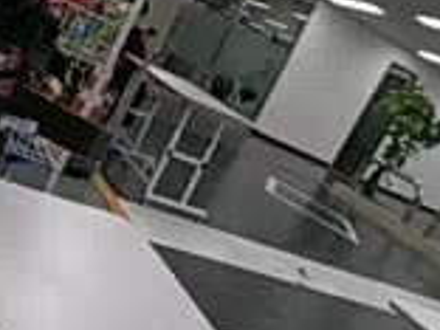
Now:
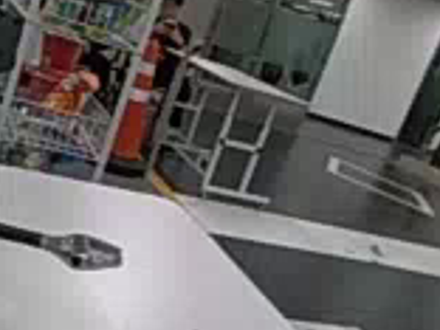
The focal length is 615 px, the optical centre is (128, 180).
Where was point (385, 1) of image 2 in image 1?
[336, 31]
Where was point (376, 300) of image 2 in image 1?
[299, 321]
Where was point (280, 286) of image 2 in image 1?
[212, 298]
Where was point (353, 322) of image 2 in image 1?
out of view
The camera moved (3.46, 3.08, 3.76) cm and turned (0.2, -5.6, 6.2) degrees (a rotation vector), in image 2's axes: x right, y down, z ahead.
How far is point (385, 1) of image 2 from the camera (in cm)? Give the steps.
Match in image 1: (336, 31)
Lens distortion: small
With the camera's turn undone = (336, 31) rotated by (-0.2, 5.6, -6.2) degrees = (387, 2)
Shift in x = 387 - 385 = 2 px, too small to triangulate
Depth by eye ≈ 596.0 cm
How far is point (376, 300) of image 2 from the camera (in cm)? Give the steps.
Match in image 1: (299, 321)
Lens distortion: small
With the camera's turn undone = (299, 321) rotated by (-0.2, 5.6, -6.2) degrees = (381, 305)
Shift in x = 381 - 376 = 5 px, too small to triangulate
Depth by eye ≈ 300.6 cm
